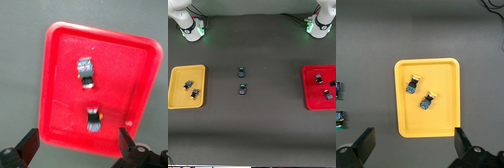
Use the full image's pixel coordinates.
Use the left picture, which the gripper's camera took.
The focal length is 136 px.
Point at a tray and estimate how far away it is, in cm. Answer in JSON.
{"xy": [125, 70], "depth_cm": 34.3}
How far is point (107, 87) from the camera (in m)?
0.361
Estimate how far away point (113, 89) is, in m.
0.361
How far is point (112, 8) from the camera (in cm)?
30.3
